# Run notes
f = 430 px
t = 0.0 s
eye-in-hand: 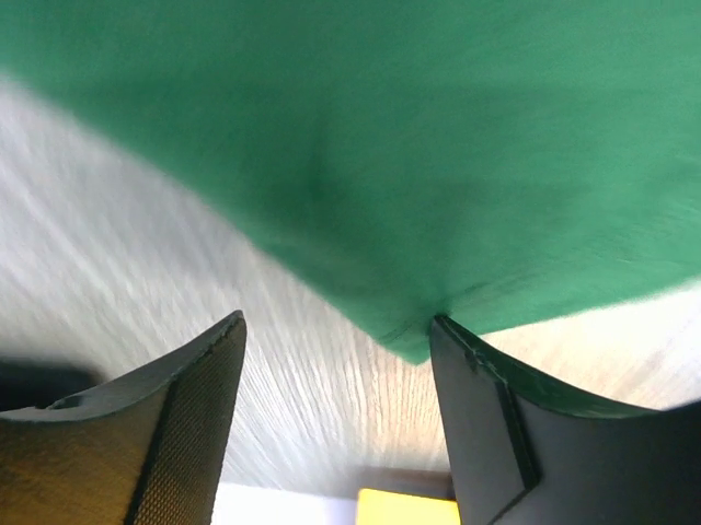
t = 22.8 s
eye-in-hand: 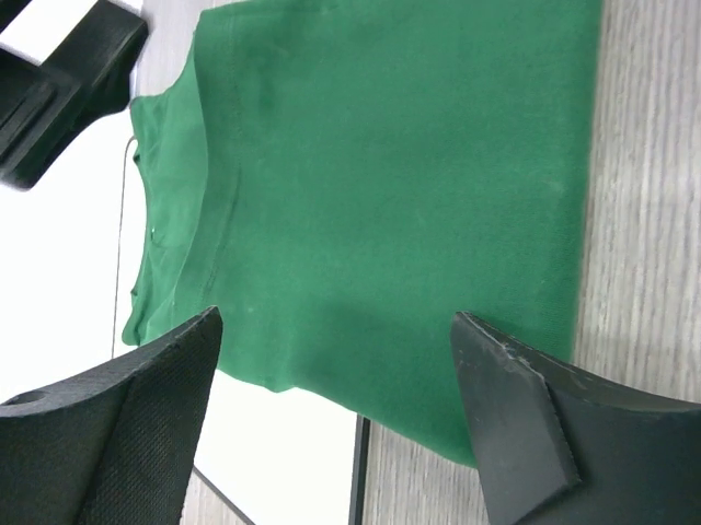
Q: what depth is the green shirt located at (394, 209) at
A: 19 cm
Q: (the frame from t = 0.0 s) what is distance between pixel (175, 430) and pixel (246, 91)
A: 7 cm
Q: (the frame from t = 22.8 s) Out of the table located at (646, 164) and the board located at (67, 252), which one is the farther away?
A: the board
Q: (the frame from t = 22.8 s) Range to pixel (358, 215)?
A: 20 cm
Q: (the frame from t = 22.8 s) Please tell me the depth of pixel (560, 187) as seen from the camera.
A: 14 cm
